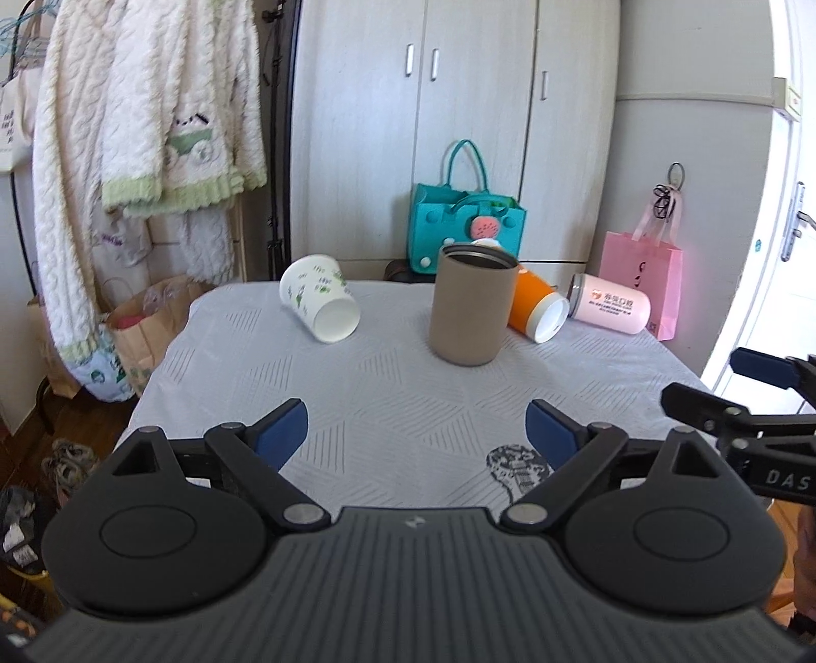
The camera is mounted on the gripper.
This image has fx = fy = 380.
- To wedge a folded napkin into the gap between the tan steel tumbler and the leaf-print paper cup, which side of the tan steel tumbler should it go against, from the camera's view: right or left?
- Left
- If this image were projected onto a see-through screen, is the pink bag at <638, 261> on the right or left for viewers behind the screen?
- Left
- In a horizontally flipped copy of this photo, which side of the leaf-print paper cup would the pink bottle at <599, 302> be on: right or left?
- Left
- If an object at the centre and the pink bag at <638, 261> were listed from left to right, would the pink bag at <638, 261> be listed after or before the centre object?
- After
